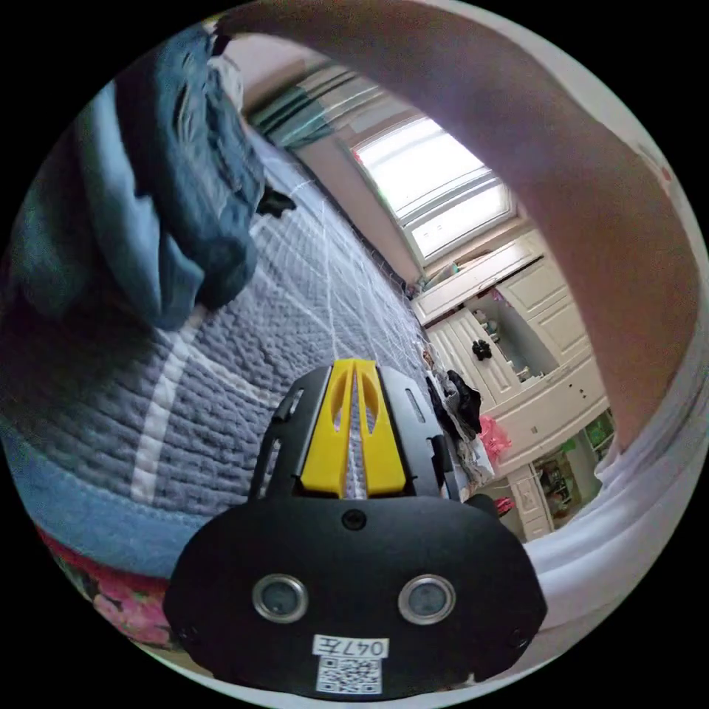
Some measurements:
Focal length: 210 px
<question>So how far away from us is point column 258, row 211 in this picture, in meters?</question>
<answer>0.307 meters.</answer>
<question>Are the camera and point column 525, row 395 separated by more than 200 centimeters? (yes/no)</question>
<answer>No.</answer>
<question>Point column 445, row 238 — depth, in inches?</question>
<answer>Roughly 82.8 inches from the viewpoint.</answer>
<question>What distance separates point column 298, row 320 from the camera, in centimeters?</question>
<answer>Point column 298, row 320 sits about 27.7 centimeters away.</answer>
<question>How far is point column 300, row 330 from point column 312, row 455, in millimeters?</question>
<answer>Somewhere around 221 millimeters.</answer>
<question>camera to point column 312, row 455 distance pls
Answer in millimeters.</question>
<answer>Approximately 70 millimeters.</answer>
